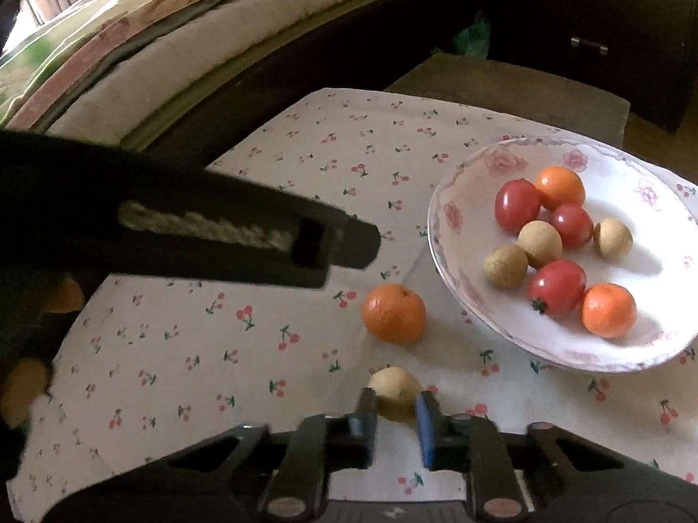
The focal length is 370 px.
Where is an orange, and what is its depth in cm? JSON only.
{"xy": [391, 312], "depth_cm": 19.2}
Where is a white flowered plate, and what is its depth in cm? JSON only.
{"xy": [668, 272], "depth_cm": 19.1}
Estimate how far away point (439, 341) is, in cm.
20.9
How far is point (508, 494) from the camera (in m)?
0.060
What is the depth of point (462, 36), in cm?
68.5
